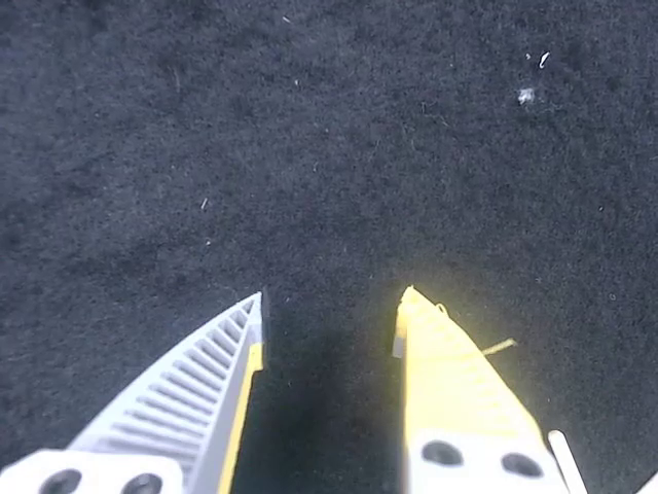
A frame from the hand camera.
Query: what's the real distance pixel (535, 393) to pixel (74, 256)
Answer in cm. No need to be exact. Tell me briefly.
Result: Between pixel (535, 393) and pixel (74, 256), the distance is 16cm.
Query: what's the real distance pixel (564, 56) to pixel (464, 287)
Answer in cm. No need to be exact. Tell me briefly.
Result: Between pixel (564, 56) and pixel (464, 287), the distance is 10cm.
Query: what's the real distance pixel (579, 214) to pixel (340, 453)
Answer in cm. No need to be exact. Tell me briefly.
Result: Between pixel (579, 214) and pixel (340, 453), the distance is 13cm.
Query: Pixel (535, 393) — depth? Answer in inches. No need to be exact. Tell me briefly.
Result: The camera is separated from pixel (535, 393) by 7in.
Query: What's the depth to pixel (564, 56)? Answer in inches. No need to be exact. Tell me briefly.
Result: Pixel (564, 56) sits 7in from the camera.
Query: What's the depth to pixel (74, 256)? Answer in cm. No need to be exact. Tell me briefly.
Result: In camera coordinates, pixel (74, 256) has a depth of 13cm.
